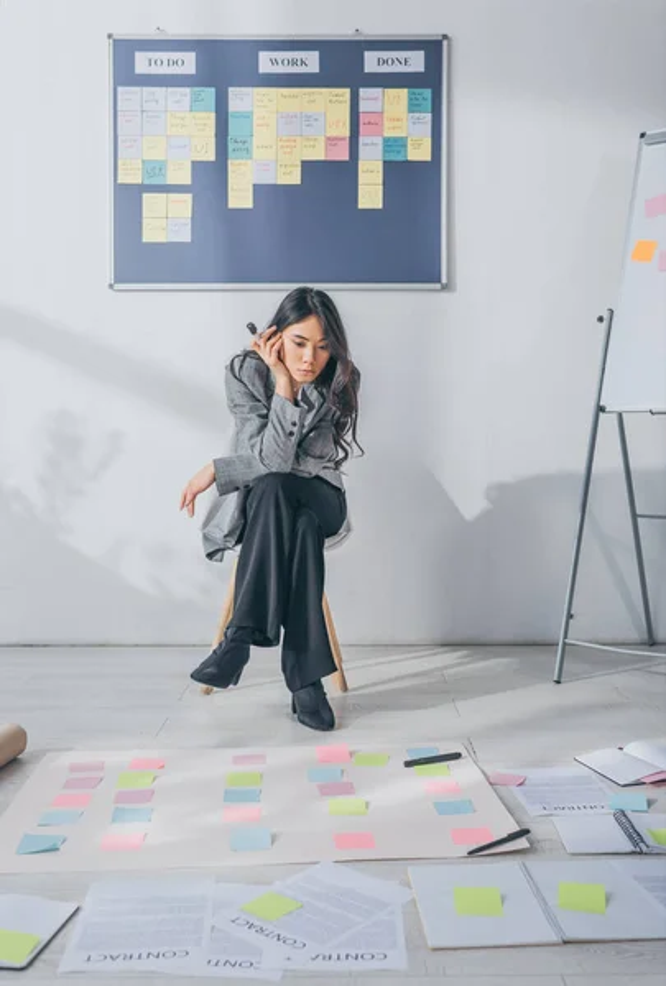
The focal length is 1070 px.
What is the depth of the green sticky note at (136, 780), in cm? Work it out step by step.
Opposite edges: (117, 780), (155, 779)
Physical span ≈ 6.9 cm
Apparent span = √((155 − 117)² + (780 − 779)²) = 38 px
Depth = focal length × physical span ÷ apparent span = 1070 × 6.9 ÷ 38 = 194.3 cm
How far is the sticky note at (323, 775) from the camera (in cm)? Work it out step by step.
Opposite edges: (307, 776), (343, 774)
Physical span ≈ 6.6 cm
Apparent span = √((343 − 307)² + (776 − 774)²) = 36 px
Depth = focal length × physical span ÷ apparent span = 1070 × 6.6 ÷ 36 = 196.2 cm
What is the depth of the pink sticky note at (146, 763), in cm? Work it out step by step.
Opposite edges: (129, 763), (164, 763)
Physical span ≈ 6.8 cm
Apparent span = 164 − 129 = 35 px
Depth = focal length × physical span ÷ apparent span = 1070 × 6.8 ÷ 35 = 207.9 cm
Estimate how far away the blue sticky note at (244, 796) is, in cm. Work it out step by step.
Opposite edges: (223, 796), (260, 795)
Physical span ≈ 6.6 cm
Apparent span = √((260 − 223)² + (796 − 795)²) = 37 px
Depth = focal length × physical span ÷ apparent span = 1070 × 6.6 ÷ 37 = 190.9 cm
